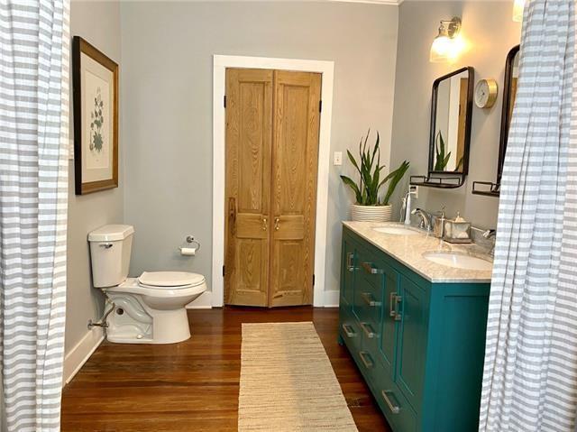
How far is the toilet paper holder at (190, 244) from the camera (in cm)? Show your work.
Opposite edges: (194, 236), (182, 255)
Physical span ≈ 18.7 cm
Apparent span = √((194 − 182)² + (255 − 236)²) = 22 px
Focal length ≈ 410 px
Distance from the camera = focal length × physical span / apparent span = 410 × 18.7 / 22 = 348.5 cm
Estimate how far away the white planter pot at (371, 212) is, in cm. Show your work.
Opposite edges: (350, 212), (391, 214)
Physical span ≈ 32.0 cm
Apparent span = √((391 − 350)² + (214 − 212)²) = 41 px
Distance from the camera = focal length × physical span / apparent span = 410 × 32.0 / 41 = 320.0 cm
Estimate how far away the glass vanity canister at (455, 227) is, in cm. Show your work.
Opposite edges: (458, 212), (458, 243)
Physical span ≈ 16.8 cm
Apparent span = 243 − 212 = 31 px
Distance from the camera = focal length × physical span / apparent span = 410 × 16.8 / 31 = 222.2 cm
